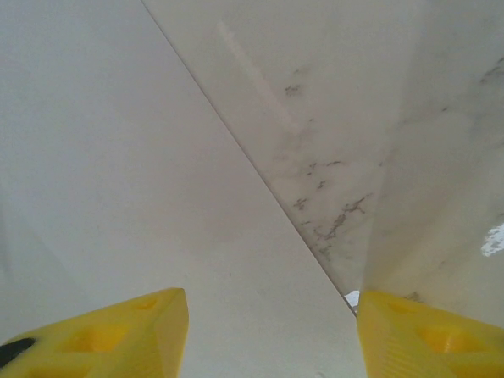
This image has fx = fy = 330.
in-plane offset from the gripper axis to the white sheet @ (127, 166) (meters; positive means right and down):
-0.05, -0.03
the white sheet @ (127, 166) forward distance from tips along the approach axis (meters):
0.03
